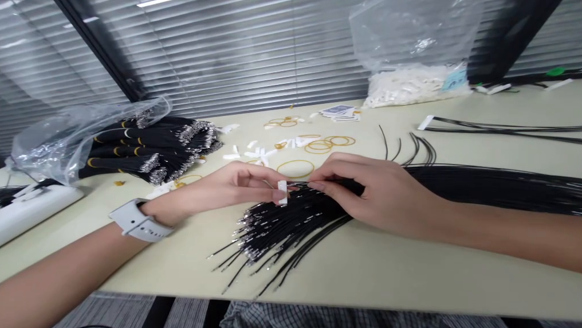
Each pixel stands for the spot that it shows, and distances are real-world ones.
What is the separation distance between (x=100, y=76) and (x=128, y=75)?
13.0 centimetres

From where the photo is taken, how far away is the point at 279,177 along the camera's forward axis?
0.642 ft

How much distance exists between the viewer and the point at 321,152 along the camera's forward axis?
318 millimetres

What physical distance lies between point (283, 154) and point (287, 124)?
0.573 ft

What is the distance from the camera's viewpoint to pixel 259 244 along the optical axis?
0.163 meters

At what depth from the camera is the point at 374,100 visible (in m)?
0.496

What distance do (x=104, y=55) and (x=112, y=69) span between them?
0.043 meters

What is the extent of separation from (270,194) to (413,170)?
18.4cm

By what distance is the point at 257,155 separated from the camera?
1.038 feet

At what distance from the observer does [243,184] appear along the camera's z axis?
20.9 centimetres

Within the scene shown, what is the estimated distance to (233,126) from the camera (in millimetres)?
466

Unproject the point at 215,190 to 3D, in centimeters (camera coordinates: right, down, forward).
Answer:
(-6.9, 3.2, 15.5)

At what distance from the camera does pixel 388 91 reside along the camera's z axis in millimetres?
481

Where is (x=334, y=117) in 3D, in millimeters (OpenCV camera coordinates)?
(98, -145, 461)

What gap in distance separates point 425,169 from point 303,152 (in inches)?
6.22

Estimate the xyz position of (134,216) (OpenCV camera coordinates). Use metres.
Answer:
(-0.137, 0.061, 0.134)

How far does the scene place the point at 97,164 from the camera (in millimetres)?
260
